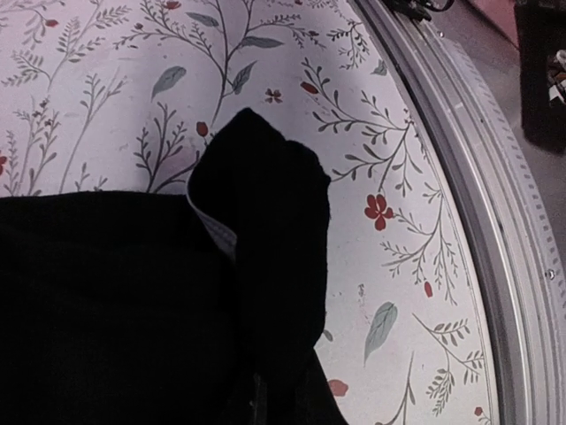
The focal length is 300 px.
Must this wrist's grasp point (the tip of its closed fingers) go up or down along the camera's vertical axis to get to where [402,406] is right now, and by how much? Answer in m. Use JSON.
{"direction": "down", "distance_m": 0.040}

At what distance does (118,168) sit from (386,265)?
0.418 feet

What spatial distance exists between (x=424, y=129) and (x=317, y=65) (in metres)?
0.09

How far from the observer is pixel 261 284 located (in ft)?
0.24

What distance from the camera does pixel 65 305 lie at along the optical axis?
7.5cm

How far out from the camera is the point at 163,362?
0.259 ft

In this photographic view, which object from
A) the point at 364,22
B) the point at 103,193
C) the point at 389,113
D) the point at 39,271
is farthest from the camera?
the point at 364,22

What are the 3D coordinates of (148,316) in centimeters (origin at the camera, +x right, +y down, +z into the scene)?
(-4.1, 3.3, 8.3)

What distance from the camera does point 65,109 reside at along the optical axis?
0.11 m

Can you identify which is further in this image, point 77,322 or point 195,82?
point 195,82

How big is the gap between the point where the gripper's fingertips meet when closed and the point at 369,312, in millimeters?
50

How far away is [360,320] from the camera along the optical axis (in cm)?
12.1

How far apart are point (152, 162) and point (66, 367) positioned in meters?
0.09

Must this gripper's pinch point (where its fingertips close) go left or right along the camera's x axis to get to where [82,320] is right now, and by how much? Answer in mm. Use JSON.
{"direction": "left", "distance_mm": 62}

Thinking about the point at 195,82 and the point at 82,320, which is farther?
the point at 195,82

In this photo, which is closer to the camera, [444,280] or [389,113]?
[444,280]

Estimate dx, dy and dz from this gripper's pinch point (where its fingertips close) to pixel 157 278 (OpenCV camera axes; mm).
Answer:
(-38, -30, -7)

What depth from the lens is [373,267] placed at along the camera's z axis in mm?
133

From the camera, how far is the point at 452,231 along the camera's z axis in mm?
161

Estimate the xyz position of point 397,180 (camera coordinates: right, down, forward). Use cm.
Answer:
(6.6, -1.6, 16.0)

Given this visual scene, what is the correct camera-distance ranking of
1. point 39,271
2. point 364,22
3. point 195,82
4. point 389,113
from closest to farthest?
point 39,271, point 195,82, point 389,113, point 364,22

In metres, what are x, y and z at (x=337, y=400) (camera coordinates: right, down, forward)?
(0.023, 0.078, 0.105)

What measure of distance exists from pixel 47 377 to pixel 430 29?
0.41 m

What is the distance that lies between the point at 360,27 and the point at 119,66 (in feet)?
0.63

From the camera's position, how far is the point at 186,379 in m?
0.08

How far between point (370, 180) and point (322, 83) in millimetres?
66

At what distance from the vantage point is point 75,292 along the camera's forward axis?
7.7cm
